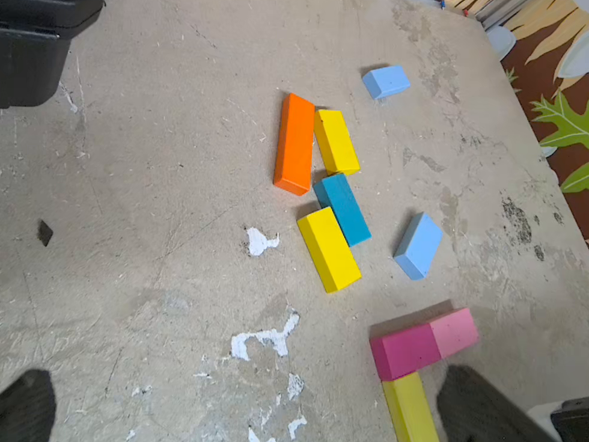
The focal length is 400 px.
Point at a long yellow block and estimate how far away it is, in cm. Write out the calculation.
Pixel: (336, 145)
Opposite edges: (323, 110), (345, 173)
Size in pixels = sqrt((345 - 323)^2 + (173 - 110)^2) = 67 px
Real size: about 6.1 cm
Depth = focal length * real size / size in pixels = 400 * 6.1 / 67 = 36.4 cm
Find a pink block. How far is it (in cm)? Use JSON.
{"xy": [408, 350], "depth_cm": 32.7}
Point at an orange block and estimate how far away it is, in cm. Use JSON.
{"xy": [296, 137], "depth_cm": 36.1}
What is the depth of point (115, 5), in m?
0.34
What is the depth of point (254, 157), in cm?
34.8
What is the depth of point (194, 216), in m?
0.30
